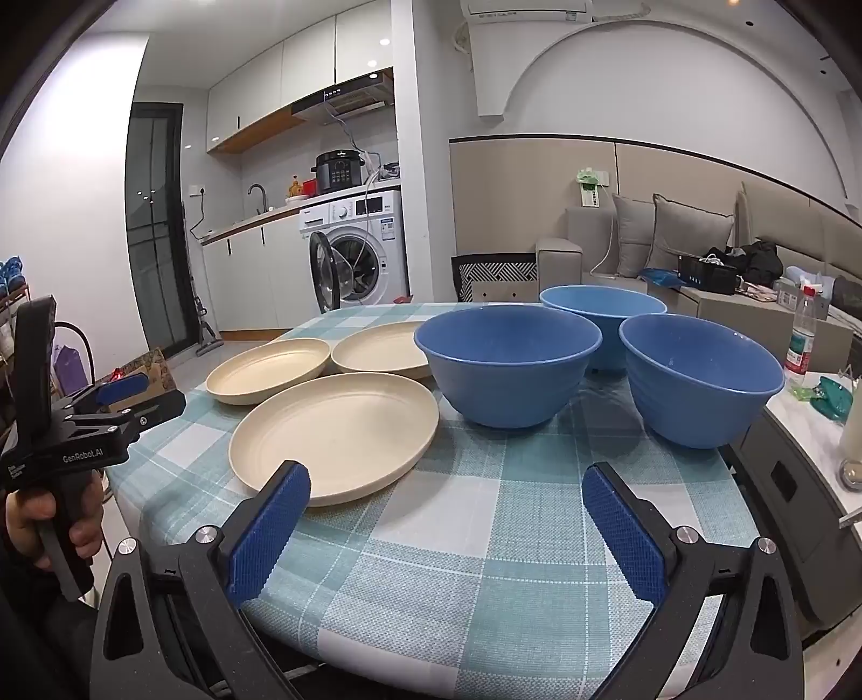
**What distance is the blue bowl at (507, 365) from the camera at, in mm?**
216

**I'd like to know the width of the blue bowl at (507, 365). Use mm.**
119

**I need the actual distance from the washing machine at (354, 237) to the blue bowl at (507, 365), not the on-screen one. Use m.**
1.589

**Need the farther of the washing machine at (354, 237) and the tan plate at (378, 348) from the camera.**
washing machine

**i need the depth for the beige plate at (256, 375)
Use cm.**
43.9

